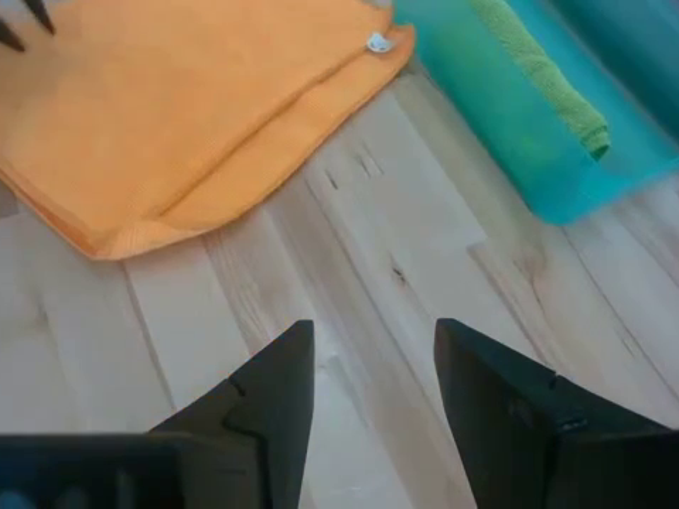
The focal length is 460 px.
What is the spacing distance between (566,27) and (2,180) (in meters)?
0.477

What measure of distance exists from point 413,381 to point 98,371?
16.2 centimetres

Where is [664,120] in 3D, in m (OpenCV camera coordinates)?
(0.279, -0.115, 0.397)

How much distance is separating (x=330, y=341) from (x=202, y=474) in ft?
0.713

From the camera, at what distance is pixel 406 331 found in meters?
0.263

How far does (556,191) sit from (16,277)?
32.1 centimetres

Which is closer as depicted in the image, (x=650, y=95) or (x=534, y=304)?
(x=534, y=304)

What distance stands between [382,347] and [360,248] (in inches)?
2.44

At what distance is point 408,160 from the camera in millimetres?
320

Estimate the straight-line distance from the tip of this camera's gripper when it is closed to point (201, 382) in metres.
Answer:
0.149

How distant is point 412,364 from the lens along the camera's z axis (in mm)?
255

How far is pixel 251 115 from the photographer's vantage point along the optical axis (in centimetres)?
31.0

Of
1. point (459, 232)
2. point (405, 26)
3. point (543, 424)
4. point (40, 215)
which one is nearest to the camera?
point (543, 424)

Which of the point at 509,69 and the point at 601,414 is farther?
the point at 509,69

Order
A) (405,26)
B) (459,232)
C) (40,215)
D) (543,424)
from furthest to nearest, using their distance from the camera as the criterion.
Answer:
1. (405,26)
2. (459,232)
3. (40,215)
4. (543,424)

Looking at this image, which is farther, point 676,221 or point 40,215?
point 676,221

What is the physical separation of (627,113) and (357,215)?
0.907ft

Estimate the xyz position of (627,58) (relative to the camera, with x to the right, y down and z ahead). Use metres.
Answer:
(0.257, -0.175, 0.412)

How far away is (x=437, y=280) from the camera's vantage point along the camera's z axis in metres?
0.282

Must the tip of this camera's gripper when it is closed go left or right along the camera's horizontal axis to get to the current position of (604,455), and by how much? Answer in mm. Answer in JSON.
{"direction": "right", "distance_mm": 21}

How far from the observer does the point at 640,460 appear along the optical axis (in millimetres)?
46

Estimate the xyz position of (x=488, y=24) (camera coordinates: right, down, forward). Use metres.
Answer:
(0.100, -0.155, 0.310)

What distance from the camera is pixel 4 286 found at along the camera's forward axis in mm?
229

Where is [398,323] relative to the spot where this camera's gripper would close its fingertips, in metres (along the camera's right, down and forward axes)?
(0.025, 0.020, 0.155)

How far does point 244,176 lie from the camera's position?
0.943ft

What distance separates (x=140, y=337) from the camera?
0.232 metres

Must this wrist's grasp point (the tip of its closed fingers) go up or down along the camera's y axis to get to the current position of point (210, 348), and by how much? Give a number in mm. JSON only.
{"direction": "down", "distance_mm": 30}
